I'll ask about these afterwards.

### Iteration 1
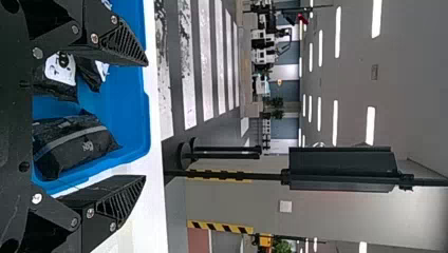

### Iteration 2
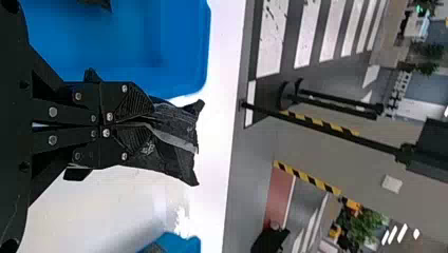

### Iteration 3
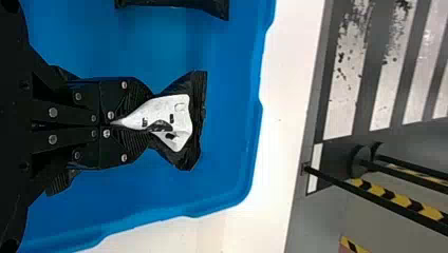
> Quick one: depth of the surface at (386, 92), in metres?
About 2.19 m.
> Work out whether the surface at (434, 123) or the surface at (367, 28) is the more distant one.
The surface at (434, 123) is deeper.
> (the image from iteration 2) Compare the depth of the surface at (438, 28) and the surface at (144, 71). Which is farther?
I think the surface at (438, 28).
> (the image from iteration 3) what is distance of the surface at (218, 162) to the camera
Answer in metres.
It's roughly 0.29 m from the lens.
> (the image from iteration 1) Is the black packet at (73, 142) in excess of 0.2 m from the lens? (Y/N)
Y
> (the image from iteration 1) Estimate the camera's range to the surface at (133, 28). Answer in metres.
Depth: 0.42 m.
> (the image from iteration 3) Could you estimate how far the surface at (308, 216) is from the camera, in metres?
1.90 m or so.
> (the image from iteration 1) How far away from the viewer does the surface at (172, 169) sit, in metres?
It's about 2.45 m away.
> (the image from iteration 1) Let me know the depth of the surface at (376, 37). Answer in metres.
Around 3.76 m.
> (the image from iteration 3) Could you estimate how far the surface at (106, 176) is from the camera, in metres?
Looks like 0.25 m.
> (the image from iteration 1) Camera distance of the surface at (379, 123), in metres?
That's 3.64 m.
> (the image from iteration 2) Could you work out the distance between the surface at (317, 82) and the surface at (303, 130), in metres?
Roughly 1.12 m.
